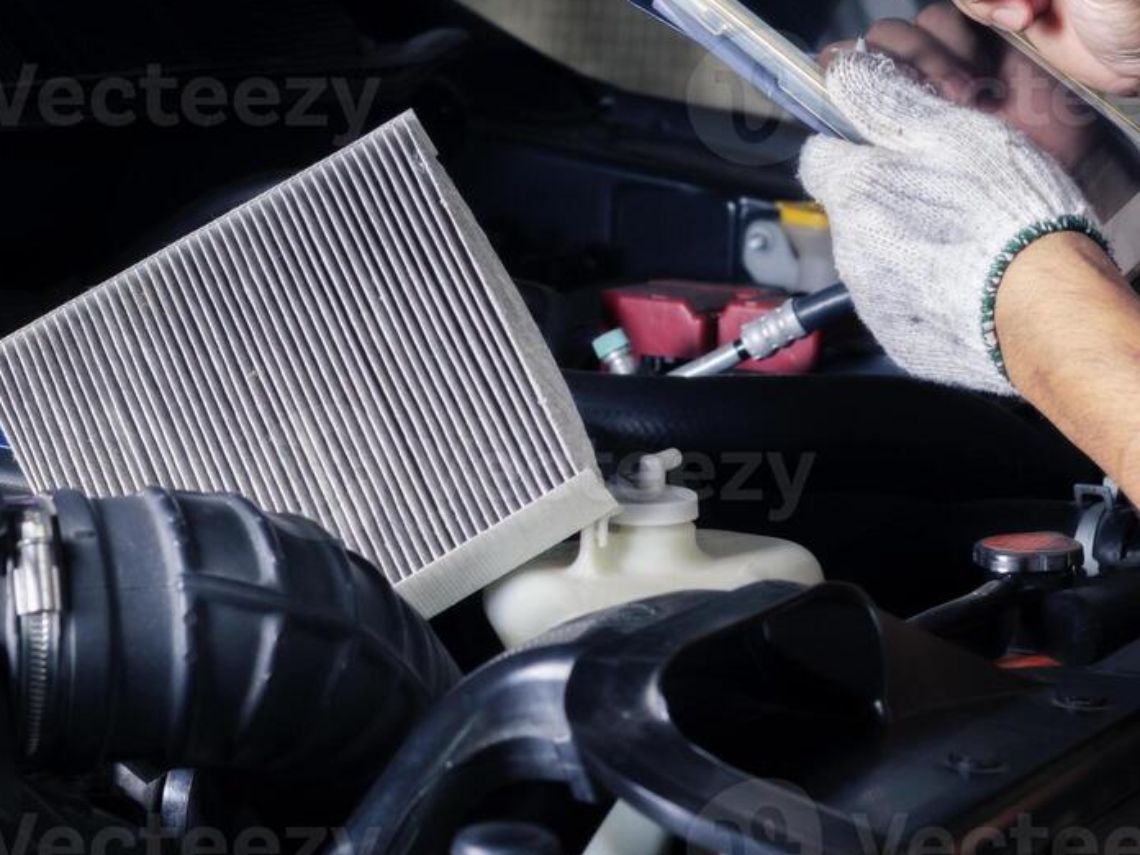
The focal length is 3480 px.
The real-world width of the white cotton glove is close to 0.09 meters.
